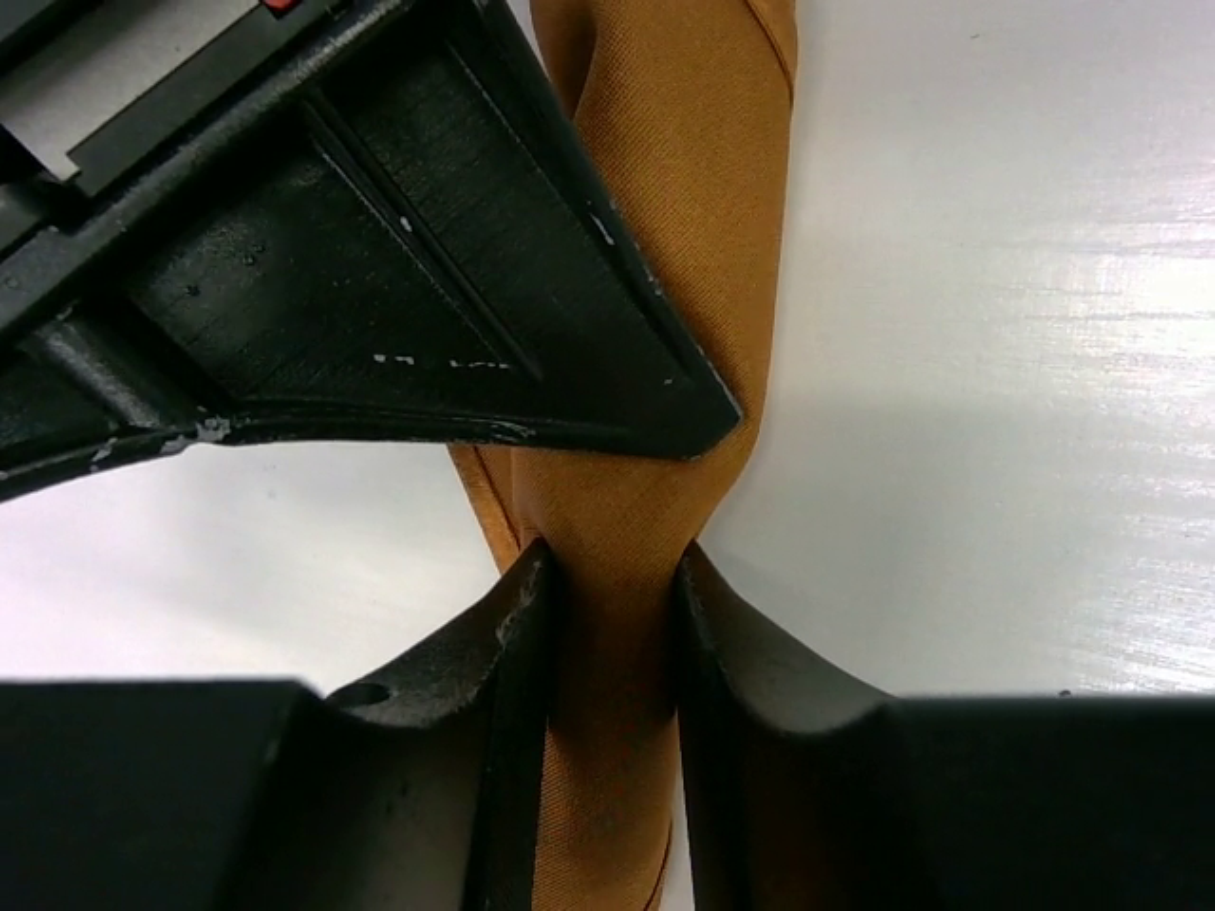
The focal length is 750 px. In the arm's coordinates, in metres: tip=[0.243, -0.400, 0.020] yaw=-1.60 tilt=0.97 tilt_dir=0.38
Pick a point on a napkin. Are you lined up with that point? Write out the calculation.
Napkin: pixel (665, 228)
Spot straight below the gripper: (636, 545)
Gap right in the picture ~ 0.021 m
Gap up in the picture ~ 0.058 m
Picture right, in the arm's axes = (cos(yaw), sin(yaw)) = (cos(-1.60), sin(-1.60)) = (-0.029, -1.000)
Picture up, in the arm's axes = (-sin(yaw), cos(yaw)) = (1.000, -0.029)
Move = gap right * picture right + gap up * picture up = 0.021 * (-0.029, -1.000) + 0.058 * (1.000, -0.029) = (0.057, -0.023) m
New position = tip + move = (0.243, -0.400) + (0.057, -0.023) = (0.300, -0.423) m
Length of the move = sqrt(0.057**2 + (-0.023)**2) = 0.061 m
Lined up (within 0.02 m)? 0.061 >= 0.02, so no
